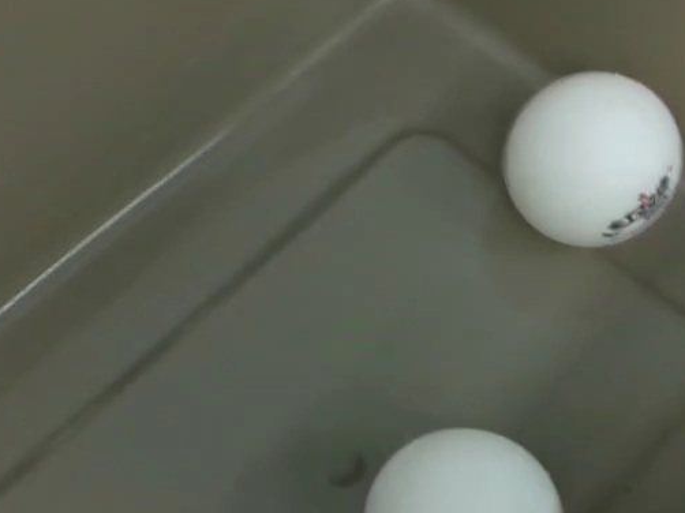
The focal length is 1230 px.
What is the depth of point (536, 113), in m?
0.30
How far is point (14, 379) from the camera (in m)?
0.29
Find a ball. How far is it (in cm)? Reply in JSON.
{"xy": [591, 149], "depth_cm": 28.8}
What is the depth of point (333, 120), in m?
0.33
